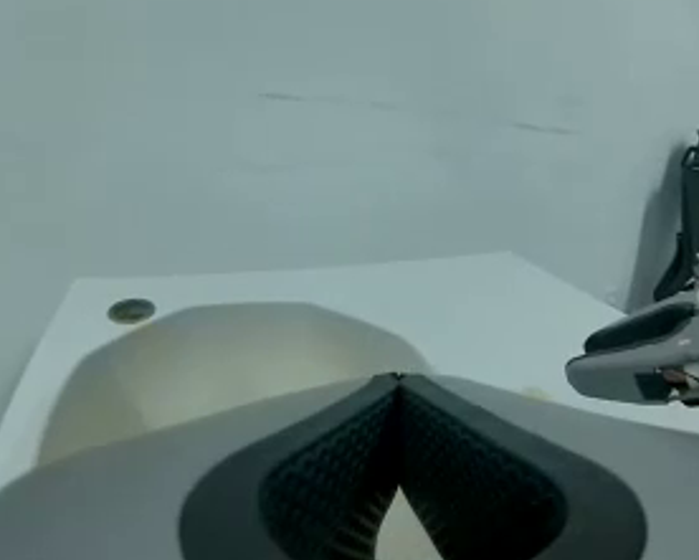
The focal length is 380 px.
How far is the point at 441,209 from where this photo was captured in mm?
1100

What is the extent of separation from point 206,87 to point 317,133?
28.6 cm

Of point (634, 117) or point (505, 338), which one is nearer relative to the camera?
point (505, 338)

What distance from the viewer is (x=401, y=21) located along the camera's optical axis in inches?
33.38

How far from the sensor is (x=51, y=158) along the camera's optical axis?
715 mm

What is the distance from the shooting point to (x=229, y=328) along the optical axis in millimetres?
433

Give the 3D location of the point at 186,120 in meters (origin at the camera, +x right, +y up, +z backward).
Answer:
(-0.377, 0.344, -0.783)

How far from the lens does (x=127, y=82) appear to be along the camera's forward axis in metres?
0.707

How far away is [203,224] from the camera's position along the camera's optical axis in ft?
2.908

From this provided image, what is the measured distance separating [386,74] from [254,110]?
35.6cm

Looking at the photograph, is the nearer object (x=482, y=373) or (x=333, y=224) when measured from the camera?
(x=482, y=373)

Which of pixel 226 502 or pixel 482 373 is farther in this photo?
pixel 482 373

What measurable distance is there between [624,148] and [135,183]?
1.812 metres

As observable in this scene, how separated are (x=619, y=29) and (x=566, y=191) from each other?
0.762 meters

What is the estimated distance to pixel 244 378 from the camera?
1.386ft

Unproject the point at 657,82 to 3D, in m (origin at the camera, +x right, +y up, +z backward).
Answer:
(1.466, 0.887, -1.305)

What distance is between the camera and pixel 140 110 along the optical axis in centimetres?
74.1

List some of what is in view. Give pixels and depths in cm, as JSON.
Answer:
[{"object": "pan", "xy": [188, 350], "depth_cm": 41.0}]
